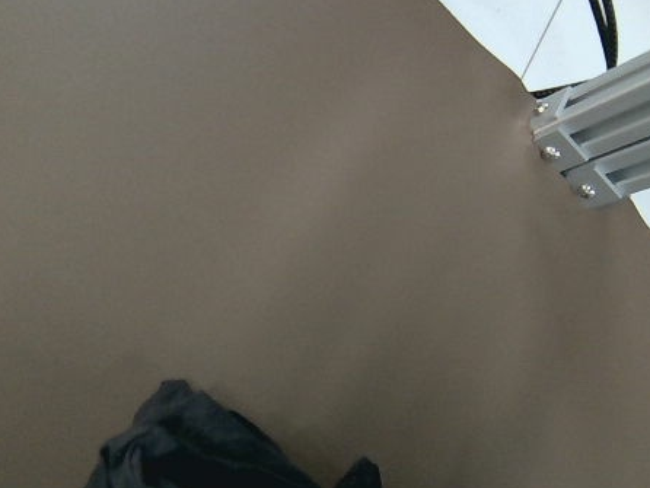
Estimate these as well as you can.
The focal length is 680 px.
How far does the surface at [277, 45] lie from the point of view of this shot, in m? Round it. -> About 0.30 m.
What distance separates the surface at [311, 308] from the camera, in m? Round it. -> About 0.28 m from the camera.
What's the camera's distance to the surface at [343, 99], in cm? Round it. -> 31 cm or so.
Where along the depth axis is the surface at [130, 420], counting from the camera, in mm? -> About 230 mm.
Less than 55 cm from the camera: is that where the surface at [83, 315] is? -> yes
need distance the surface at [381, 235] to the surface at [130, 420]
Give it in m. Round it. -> Around 0.13 m, point to point.
